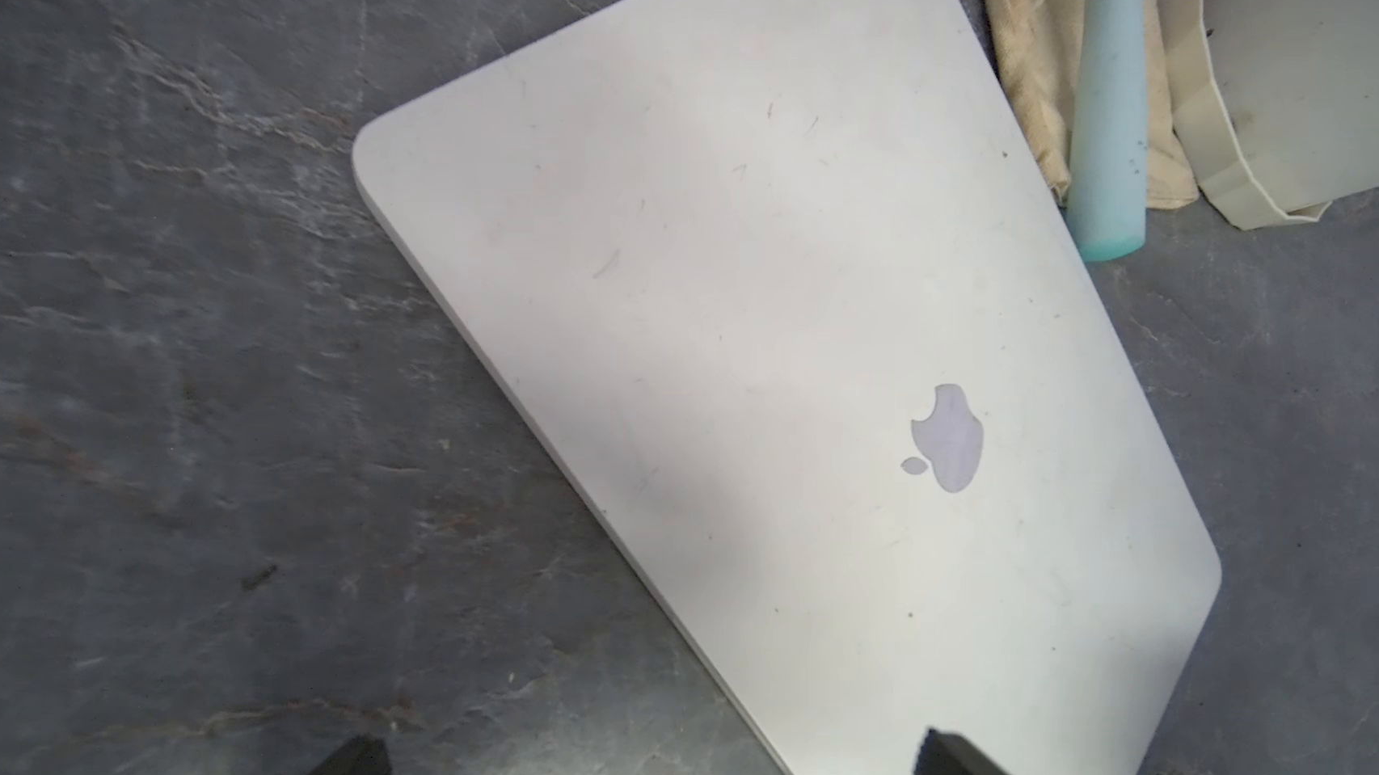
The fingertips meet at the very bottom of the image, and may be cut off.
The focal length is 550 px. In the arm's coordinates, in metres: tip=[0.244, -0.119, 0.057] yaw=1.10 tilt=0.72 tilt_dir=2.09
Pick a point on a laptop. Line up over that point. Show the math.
Laptop: pixel (782, 318)
Going straight down, the gripper lands at: (566, 697)
Error right in the picture: about 0.059 m
Error up in the picture: about 0.095 m
Picture right, in the arm's axes = (cos(yaw), sin(yaw)) = (cos(1.10), sin(1.10)) = (0.454, 0.891)
Picture up, in the arm's axes = (-sin(yaw), cos(yaw)) = (-0.891, 0.454)
Move = error right * picture right + error up * picture up = 0.059 * (0.454, 0.891) + 0.095 * (-0.891, 0.454) = (-0.058, 0.096) m
Target = tip + move = (0.244, -0.119) + (-0.058, 0.096) = (0.186, -0.023) m
Distance to move = sqrt((-0.058)^2 + 0.096^2) = 0.112 m
Lined up already (within 0.02 m)? 0.112 >= 0.02, so no
